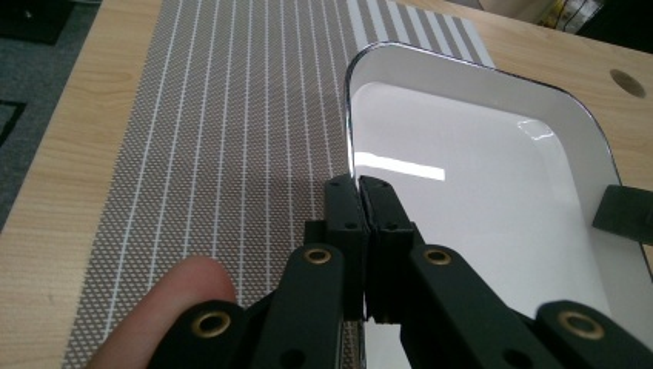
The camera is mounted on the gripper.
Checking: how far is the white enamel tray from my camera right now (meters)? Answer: From the viewpoint of this photo, the white enamel tray is 0.169 meters away.
